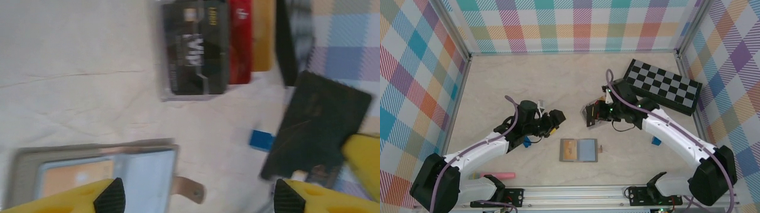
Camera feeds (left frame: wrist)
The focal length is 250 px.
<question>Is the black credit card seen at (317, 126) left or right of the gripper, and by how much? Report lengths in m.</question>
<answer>right: 0.083 m</answer>
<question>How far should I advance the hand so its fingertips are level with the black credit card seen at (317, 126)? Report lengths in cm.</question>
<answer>7.8 cm</answer>
